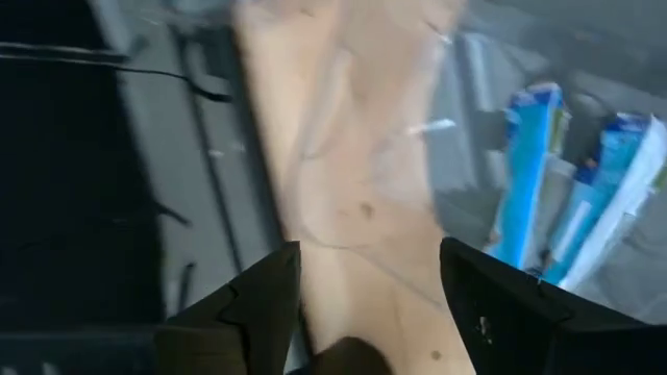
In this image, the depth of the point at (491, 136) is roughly 24.8 centimeters.
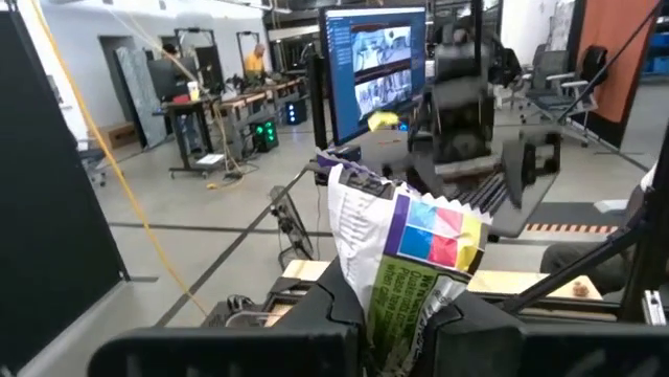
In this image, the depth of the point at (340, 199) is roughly 7.6 centimeters.
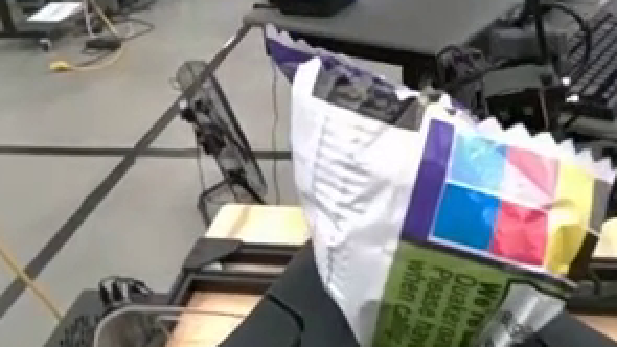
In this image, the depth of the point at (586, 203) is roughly 7.2 centimeters.
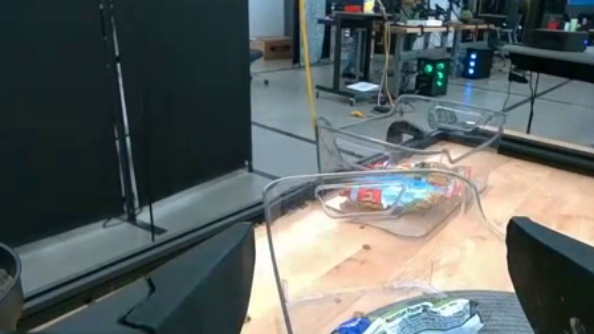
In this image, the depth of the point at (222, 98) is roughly 244.8 centimeters.
